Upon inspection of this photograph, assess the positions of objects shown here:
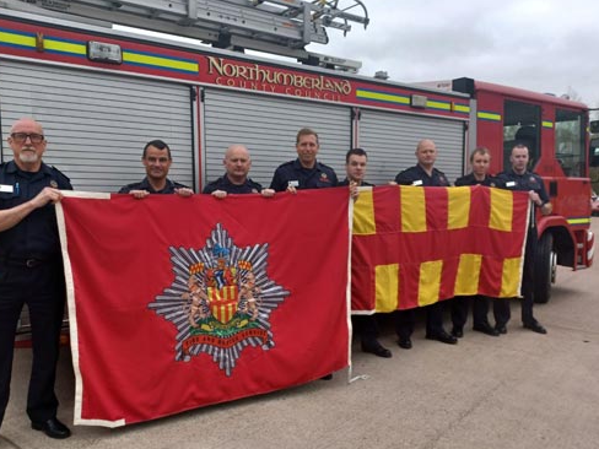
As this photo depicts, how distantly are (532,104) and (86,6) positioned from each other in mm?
5724

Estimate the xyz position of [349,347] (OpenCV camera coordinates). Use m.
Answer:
(0.41, 1.01, 4.42)

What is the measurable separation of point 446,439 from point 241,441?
1.28m

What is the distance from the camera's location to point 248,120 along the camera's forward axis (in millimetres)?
4916

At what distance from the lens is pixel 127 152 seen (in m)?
4.27

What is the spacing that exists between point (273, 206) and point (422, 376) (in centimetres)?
191

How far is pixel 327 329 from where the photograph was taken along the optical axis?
4322 mm

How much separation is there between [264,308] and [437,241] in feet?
7.20

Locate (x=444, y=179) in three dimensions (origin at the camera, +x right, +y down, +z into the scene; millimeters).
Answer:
(1561, -480, 5827)

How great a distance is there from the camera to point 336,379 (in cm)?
442

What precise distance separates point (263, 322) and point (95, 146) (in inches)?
72.9

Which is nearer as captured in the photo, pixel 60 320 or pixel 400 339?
pixel 60 320

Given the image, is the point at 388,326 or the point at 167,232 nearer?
the point at 167,232

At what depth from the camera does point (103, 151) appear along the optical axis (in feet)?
13.6

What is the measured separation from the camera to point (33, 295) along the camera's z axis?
10.7ft

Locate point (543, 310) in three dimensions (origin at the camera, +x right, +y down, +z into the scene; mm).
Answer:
(3141, 1117, 6988)

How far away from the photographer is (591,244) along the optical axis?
7899 millimetres

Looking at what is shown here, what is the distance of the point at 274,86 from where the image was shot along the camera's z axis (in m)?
5.05

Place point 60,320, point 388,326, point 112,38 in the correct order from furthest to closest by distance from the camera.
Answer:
1. point 388,326
2. point 112,38
3. point 60,320

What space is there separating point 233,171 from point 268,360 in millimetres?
1501

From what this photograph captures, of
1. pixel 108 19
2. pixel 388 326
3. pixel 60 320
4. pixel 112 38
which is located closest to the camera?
pixel 60 320

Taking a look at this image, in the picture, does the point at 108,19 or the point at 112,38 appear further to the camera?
the point at 108,19

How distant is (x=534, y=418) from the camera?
3.69 meters
